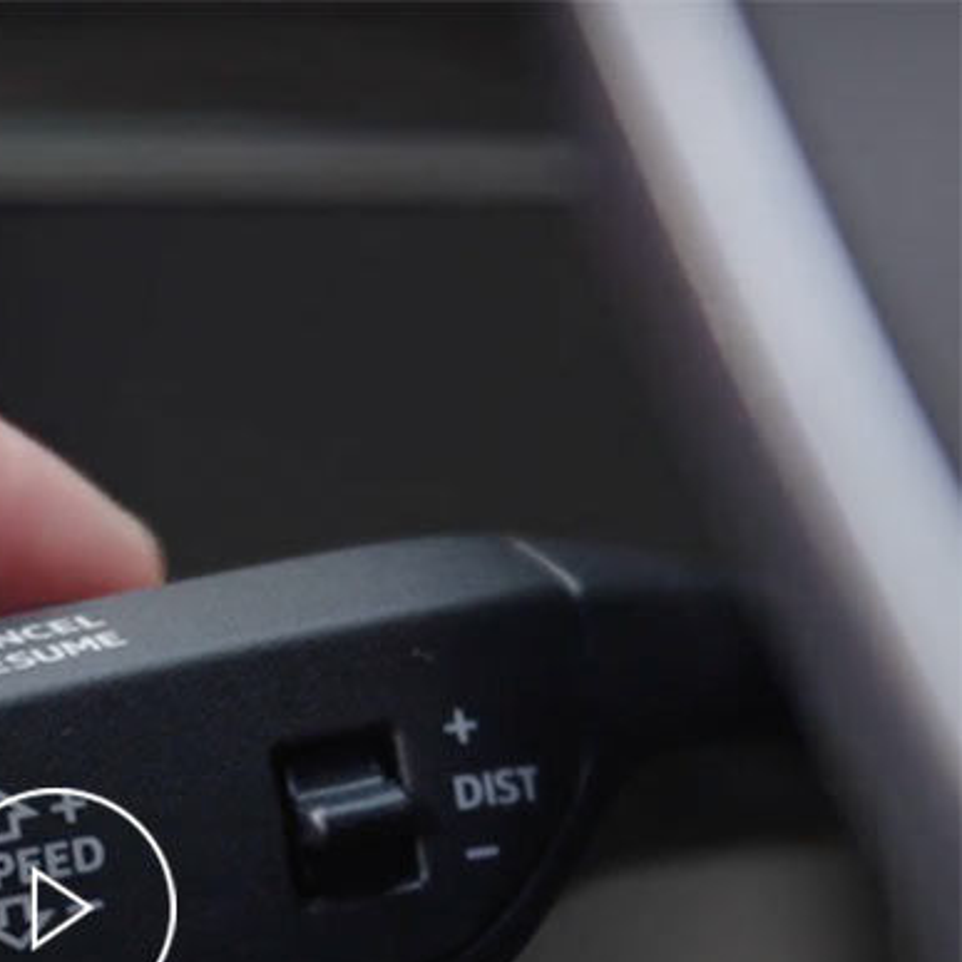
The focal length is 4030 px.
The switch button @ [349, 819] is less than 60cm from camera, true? yes
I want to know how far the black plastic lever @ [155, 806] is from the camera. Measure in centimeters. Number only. 30.7
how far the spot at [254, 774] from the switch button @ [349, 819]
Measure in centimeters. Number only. 0.8
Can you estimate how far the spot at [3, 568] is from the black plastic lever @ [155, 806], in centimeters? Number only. 8.8
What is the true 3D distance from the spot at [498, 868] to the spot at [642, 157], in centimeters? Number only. 5.6
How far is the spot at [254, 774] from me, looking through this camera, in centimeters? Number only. 30.9
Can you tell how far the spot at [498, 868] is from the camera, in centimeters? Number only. 31.7
